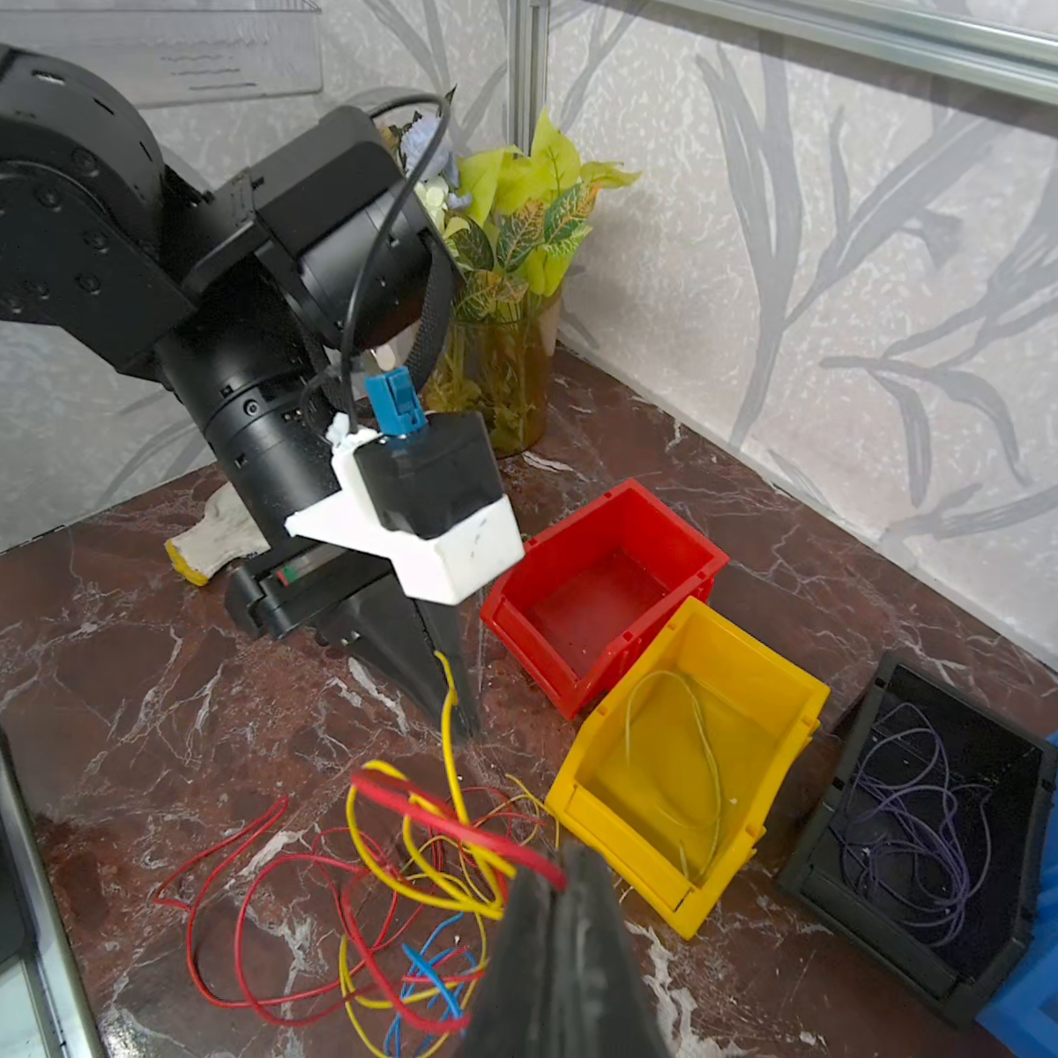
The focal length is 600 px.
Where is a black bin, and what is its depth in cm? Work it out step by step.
Location: (956, 967)
Edges: (869, 953), (1003, 718)
Apparent span = √((1003 - 869)² + (953 - 718)²) = 271 px
Actual span ≈ 18.1 cm
Distance from the camera = focal length · actual span / apparent span = 600 · 18.1 / 271 = 40.1 cm
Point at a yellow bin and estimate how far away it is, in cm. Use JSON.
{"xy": [691, 740], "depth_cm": 48.0}
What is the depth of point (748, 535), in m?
0.635
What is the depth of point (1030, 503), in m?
0.545
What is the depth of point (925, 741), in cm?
47.1
